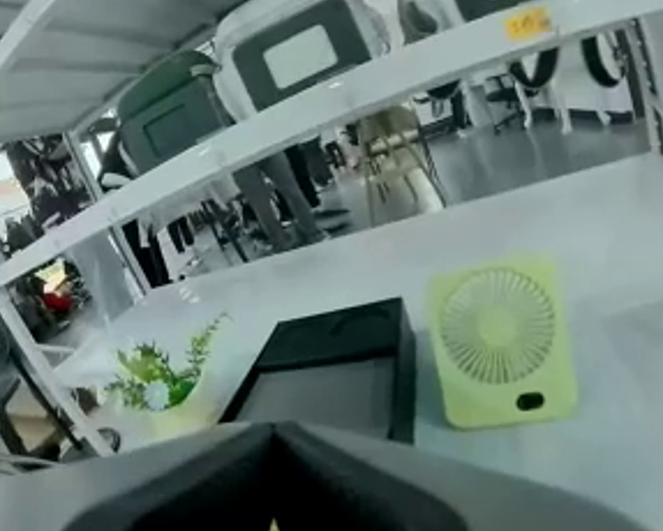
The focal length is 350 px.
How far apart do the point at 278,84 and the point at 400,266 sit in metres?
0.479

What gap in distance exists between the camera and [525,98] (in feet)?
11.434

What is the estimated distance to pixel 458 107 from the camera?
15.054ft

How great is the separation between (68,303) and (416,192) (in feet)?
13.628

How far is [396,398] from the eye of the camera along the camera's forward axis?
33.1 centimetres

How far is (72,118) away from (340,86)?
1.197 meters

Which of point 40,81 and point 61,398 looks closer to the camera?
point 40,81

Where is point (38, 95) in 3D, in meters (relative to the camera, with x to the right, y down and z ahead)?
(-0.822, -0.488, 0.711)

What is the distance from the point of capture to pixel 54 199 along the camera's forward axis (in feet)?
4.186

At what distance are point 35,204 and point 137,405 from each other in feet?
4.832

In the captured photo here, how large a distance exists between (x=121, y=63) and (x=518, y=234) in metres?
1.198

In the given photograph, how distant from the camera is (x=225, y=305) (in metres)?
0.956

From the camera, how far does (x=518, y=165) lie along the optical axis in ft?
9.338

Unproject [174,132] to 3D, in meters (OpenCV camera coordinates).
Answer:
(-0.344, -0.298, 0.689)

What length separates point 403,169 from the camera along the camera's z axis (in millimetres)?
2543

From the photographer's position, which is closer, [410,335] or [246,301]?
[410,335]

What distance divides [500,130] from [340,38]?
4.395 m

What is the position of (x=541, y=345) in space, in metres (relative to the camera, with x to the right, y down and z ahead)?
(0.207, 0.078, 0.322)

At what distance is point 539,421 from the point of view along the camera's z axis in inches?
12.48

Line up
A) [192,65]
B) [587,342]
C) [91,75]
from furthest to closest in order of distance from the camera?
[91,75]
[192,65]
[587,342]

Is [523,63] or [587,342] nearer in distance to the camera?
[587,342]

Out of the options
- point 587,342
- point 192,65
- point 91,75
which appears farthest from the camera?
point 91,75

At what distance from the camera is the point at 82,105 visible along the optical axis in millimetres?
967
